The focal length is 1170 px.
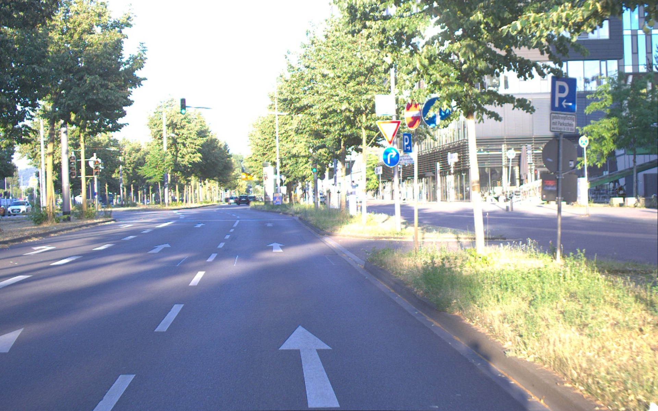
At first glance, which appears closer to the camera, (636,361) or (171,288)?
(636,361)

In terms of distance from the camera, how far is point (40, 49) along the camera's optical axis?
36.0 meters

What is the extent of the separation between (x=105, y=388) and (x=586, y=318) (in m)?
4.46

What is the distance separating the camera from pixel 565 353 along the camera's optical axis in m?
9.06

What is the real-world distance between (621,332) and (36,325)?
661 centimetres

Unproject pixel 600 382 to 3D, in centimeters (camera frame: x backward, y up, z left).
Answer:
(-790, -121, -184)

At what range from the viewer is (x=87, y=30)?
46787 mm

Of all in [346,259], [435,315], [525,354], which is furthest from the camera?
[346,259]

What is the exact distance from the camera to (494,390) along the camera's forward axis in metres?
8.85

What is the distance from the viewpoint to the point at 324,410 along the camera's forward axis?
8.13m

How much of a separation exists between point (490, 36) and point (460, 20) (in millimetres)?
781

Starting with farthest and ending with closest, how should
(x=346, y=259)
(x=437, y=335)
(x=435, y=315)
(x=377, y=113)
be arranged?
(x=377, y=113)
(x=346, y=259)
(x=435, y=315)
(x=437, y=335)

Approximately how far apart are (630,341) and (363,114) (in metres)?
28.9

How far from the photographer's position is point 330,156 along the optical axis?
56834mm

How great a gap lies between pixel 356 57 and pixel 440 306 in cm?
2628

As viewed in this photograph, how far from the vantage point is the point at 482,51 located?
1748 centimetres

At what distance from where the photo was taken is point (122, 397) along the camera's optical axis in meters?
8.62

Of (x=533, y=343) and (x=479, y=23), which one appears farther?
(x=479, y=23)

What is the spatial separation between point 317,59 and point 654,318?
3694 cm

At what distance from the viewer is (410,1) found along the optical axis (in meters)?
18.0

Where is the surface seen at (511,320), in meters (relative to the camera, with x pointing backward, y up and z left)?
(-11.30, -1.14, -1.77)

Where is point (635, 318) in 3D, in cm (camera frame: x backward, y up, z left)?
(-1009, -100, -265)

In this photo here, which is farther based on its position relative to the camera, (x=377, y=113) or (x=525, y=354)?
(x=377, y=113)
